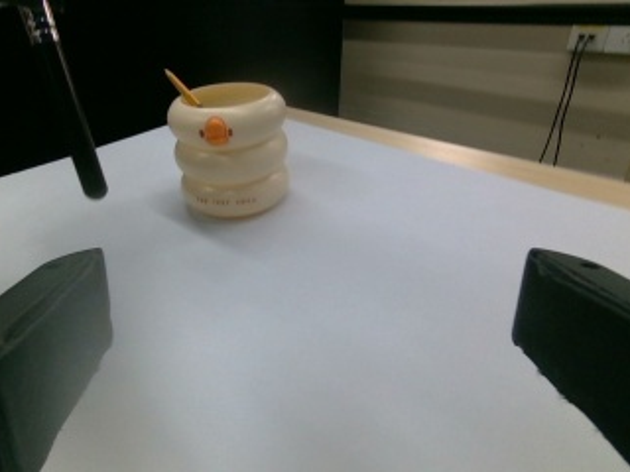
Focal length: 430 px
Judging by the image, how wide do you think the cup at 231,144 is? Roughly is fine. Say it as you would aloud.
Ninety-four millimetres.

